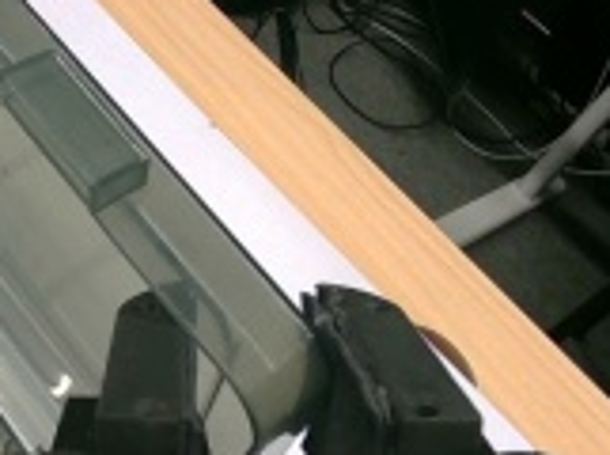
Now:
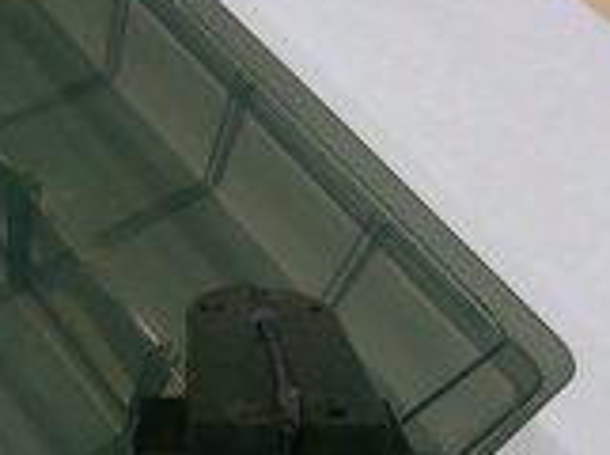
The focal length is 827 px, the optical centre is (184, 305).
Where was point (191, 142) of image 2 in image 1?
out of view
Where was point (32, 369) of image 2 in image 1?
out of view
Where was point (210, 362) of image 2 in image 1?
on the gripper
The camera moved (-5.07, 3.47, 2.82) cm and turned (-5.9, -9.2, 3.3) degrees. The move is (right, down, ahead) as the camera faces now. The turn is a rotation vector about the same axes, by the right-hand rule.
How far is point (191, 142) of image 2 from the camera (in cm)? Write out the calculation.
Same point in image 1: out of view, so can't triangulate
Depth ≈ 23.3 cm
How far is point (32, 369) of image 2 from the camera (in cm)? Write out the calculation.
Same point in image 1: out of view, so can't triangulate
Depth ≈ 19.4 cm
